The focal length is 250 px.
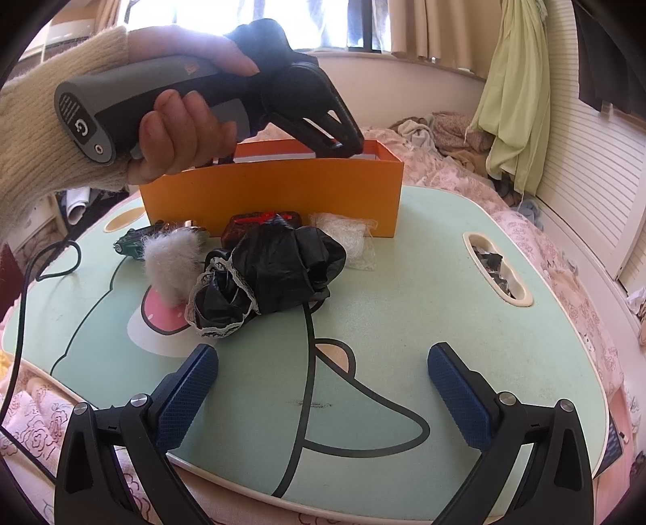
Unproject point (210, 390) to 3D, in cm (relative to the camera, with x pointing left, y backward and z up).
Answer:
(5.4, -10.1, -5.6)

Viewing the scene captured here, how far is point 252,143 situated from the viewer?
27.4 centimetres

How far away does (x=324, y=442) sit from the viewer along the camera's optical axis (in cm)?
8.4

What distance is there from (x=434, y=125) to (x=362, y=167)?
3.822 ft

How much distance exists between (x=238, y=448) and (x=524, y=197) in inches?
45.36

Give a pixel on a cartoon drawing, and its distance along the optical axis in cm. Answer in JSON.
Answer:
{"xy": [334, 358], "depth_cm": 11.8}

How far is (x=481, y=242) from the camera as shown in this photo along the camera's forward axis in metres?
0.211

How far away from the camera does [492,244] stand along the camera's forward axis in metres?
0.204

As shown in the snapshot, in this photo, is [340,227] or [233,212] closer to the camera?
[340,227]

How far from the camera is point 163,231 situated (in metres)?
0.183

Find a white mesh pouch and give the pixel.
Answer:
(346,238)

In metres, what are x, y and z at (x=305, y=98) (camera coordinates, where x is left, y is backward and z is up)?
(0.011, -0.128, 0.110)

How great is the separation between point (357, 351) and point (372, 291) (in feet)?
0.157

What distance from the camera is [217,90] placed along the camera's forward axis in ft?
0.303

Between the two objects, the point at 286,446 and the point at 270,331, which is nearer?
the point at 286,446

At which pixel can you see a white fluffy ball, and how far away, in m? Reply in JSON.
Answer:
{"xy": [167, 259], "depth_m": 0.122}

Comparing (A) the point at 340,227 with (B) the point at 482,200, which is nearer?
(A) the point at 340,227

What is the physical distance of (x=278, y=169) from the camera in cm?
17.2

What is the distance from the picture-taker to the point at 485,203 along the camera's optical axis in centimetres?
70.3

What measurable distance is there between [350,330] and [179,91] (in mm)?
146
